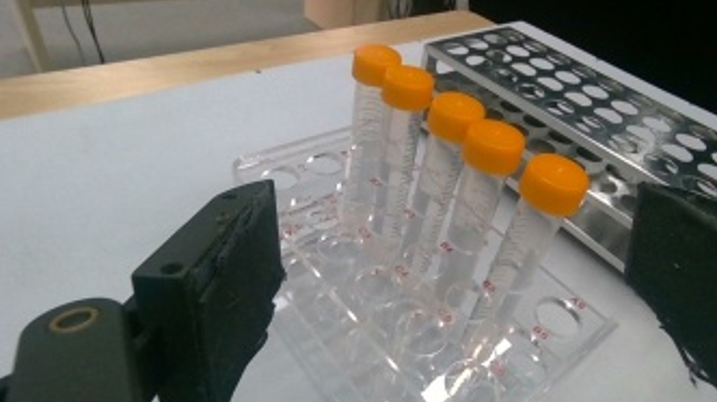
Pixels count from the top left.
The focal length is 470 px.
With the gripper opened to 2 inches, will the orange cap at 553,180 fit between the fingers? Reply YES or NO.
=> YES
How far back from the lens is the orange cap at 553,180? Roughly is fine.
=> 6 inches
